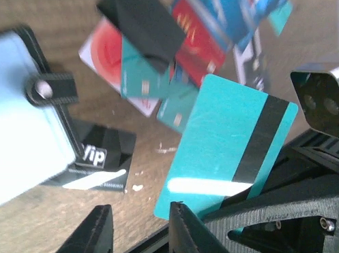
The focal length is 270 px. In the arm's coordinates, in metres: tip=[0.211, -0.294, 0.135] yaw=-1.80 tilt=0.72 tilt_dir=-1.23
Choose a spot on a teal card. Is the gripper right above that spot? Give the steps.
Teal card: pixel (226, 148)
Spot straight below the gripper: (45, 163)
Error right in the image ≈ 0.070 m
Error up in the image ≈ 0.016 m
Image right, in the arm's axes = (cos(yaw), sin(yaw)) = (cos(-1.80), sin(-1.80)) = (-0.227, -0.974)
Image up, in the arm's axes = (-sin(yaw), cos(yaw)) = (0.974, -0.227)
Move = error right × image right + error up × image up = 0.070 × (-0.227, -0.974) + 0.016 × (0.974, -0.227) = (0.000, -0.072) m
Goal = tip + move = (0.211, -0.294) + (0.000, -0.072) = (0.211, -0.366) m
Distance to move = √(0.000² + (-0.072)²) = 0.072 m
Lined up (within 0.02 m)? 0.072 ≥ 0.02, so no
